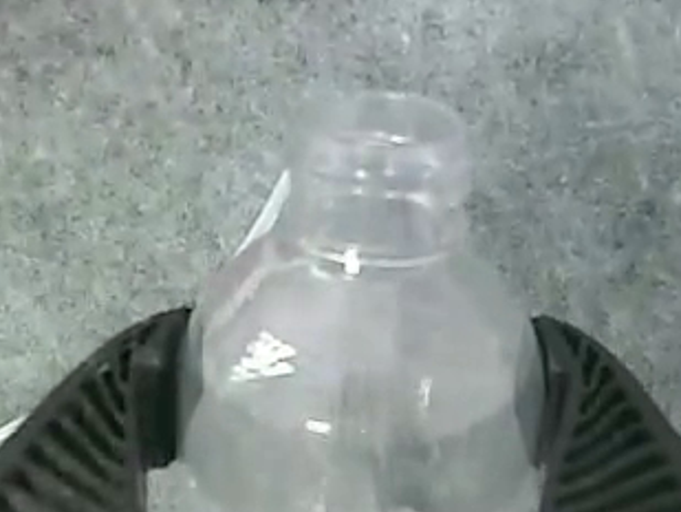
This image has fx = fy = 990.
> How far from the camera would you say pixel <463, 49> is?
about 216 millimetres
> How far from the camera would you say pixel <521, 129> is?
about 213 millimetres
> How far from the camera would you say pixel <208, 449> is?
about 128 millimetres
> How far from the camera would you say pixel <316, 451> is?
about 125 millimetres
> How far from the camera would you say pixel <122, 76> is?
about 217 millimetres
